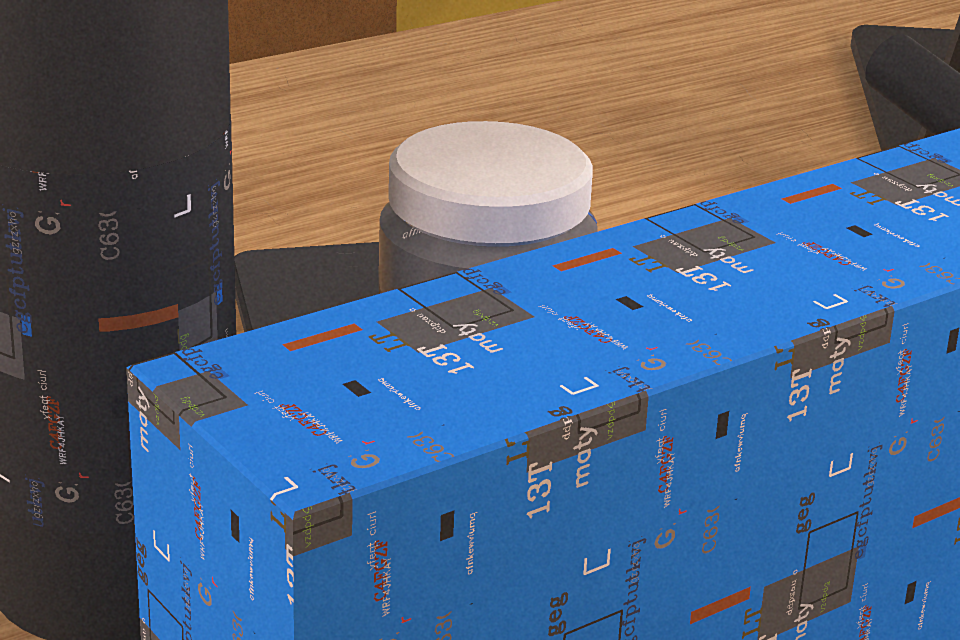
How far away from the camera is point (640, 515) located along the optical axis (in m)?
0.35

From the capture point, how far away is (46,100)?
1.638ft

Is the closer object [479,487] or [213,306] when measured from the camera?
[479,487]

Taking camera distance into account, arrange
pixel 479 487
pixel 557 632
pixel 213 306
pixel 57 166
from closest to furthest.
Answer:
pixel 479 487, pixel 557 632, pixel 57 166, pixel 213 306

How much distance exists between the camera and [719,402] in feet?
1.15

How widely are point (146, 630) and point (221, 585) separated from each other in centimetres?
4.0

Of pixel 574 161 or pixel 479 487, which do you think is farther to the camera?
pixel 574 161

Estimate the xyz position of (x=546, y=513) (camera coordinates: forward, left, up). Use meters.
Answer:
(0.336, -0.011, -0.033)

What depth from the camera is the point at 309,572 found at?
0.31 meters

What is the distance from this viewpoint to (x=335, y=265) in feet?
2.58

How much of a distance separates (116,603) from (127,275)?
0.10 meters

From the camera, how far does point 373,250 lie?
800 mm

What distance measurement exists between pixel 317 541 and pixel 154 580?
0.06 meters

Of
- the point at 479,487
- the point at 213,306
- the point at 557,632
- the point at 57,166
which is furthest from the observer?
the point at 213,306

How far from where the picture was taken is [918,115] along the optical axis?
26.94 inches

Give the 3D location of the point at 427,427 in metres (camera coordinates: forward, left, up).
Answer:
(0.326, 0.009, -0.018)

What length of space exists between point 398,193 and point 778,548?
20.8 centimetres

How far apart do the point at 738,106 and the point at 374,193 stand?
20.9cm

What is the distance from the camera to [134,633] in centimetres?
57.8

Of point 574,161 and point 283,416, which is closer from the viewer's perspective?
point 283,416

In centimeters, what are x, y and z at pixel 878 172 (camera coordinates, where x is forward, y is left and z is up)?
(42.6, -8.5, 3.2)

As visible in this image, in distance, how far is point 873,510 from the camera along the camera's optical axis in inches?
15.47

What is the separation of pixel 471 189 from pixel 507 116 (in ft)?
1.36
